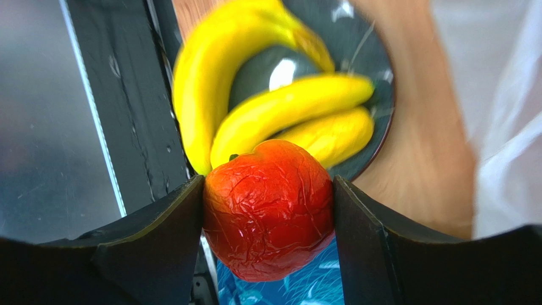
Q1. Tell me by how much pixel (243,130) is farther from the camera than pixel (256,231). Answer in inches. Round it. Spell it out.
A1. four inches

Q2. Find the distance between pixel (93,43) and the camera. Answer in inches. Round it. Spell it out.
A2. fourteen inches

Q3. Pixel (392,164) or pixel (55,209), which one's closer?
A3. pixel (392,164)

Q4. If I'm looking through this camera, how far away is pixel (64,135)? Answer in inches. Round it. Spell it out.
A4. sixteen inches

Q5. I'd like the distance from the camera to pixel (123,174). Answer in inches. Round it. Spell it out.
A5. fifteen inches

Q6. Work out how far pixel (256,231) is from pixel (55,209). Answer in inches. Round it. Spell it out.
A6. eighteen inches

